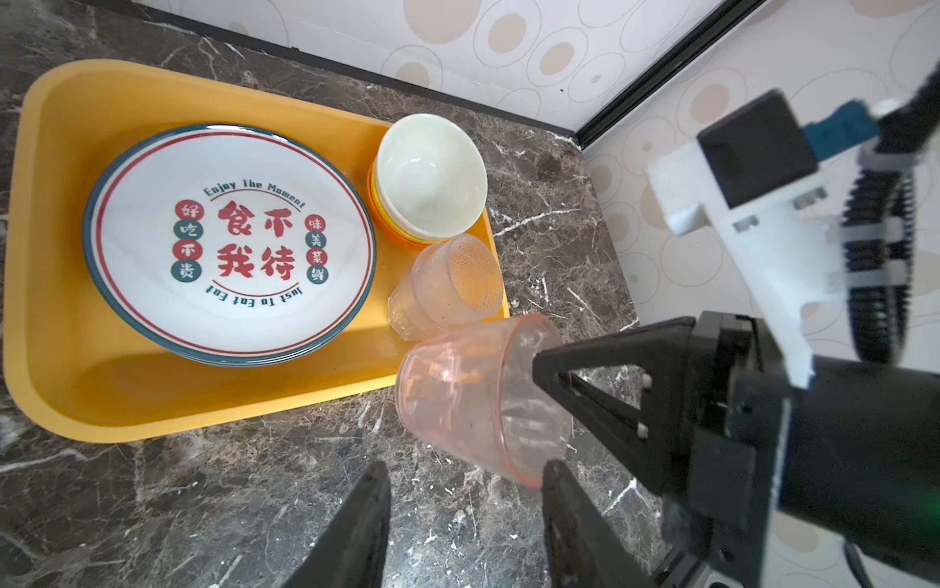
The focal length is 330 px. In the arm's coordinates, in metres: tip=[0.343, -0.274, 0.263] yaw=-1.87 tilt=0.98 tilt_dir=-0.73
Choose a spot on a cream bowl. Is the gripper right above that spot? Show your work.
Cream bowl: pixel (432, 183)
Spot straight below the gripper: (310, 456)
Offset right in the image ≈ 0.075 m
Offset up in the image ≈ 0.261 m
Image right, in the arm's axes = (cos(yaw), sin(yaw)) = (cos(-1.87), sin(-1.87)) = (-0.295, -0.956)
Image up, in the arm's axes = (-sin(yaw), cos(yaw)) = (0.956, -0.295)
Move = offset right * image right + offset up * image up = 0.075 * (-0.295, -0.956) + 0.261 * (0.956, -0.295) = (0.227, -0.149) m
New position = tip + move = (0.343, -0.274) + (0.227, -0.149) = (0.570, -0.423) m
Distance to move = sqrt(0.227^2 + (-0.149)^2) = 0.272 m
Lined up (within 0.02 m)? 0.272 >= 0.02, so no
